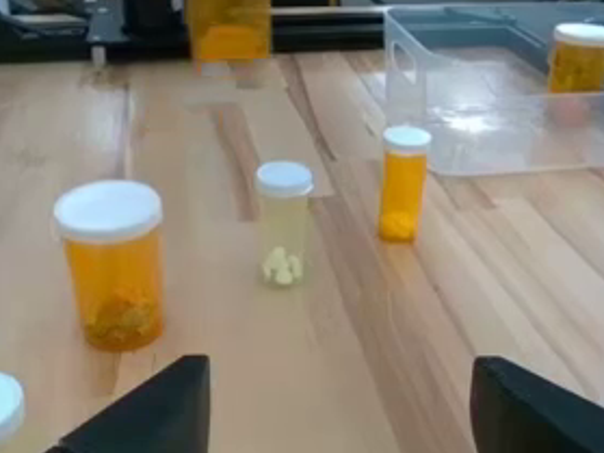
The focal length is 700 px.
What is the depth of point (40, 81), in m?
0.641
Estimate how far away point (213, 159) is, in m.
0.504
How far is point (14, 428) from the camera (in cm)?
20.9
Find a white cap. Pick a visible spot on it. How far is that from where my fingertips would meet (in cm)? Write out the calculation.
Where the fingertips would meet: at (353, 381), depth ≈ 10.9 cm
White cap: at (107, 213), depth ≈ 30.0 cm
Forward = object depth − fingertip depth = 30.0 − 10.9 = 19.1 cm
Right of the fingertips ≈ -8.7 cm
Down from the fingertips ≈ -3.9 cm
Distance = √(forward² + right² + down²) = √(19.1² + (-8.7)² + (-3.9)²) = 21.3 cm
